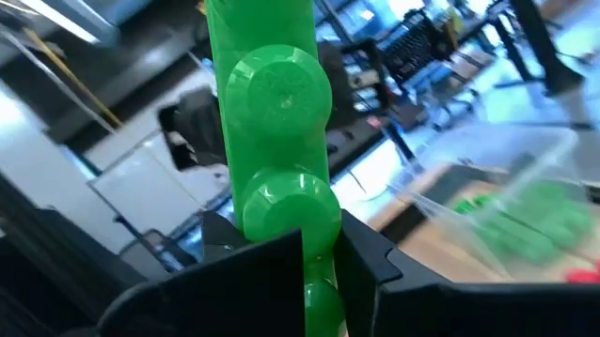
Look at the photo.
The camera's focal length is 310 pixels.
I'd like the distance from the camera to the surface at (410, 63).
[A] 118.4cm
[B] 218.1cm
B
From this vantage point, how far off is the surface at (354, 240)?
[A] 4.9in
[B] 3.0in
B
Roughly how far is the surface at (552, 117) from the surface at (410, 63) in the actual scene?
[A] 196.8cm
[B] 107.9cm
B
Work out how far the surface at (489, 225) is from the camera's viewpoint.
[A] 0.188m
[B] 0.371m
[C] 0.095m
B
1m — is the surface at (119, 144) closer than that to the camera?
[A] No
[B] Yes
A
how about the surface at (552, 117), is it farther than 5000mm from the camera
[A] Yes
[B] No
B
